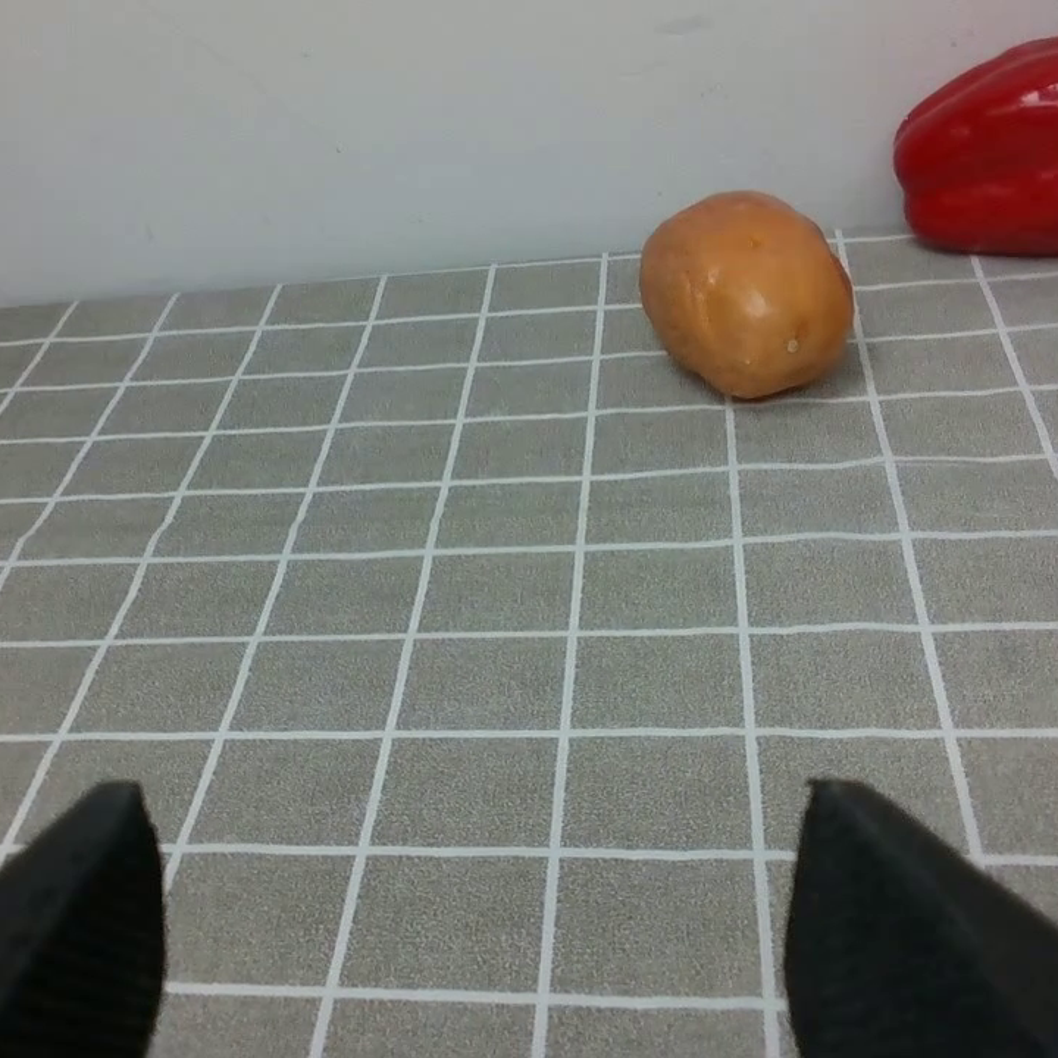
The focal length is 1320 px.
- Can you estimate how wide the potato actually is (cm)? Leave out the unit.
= 6.2
